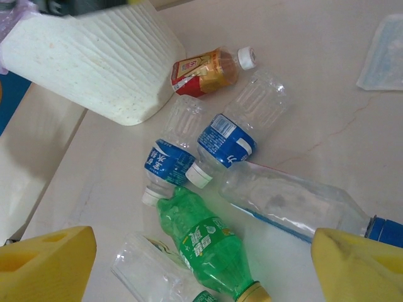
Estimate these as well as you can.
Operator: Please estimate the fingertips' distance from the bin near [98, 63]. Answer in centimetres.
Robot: 34.9 cm
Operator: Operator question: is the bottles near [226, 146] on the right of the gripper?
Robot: yes
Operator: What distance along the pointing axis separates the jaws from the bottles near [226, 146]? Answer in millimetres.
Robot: 185 mm
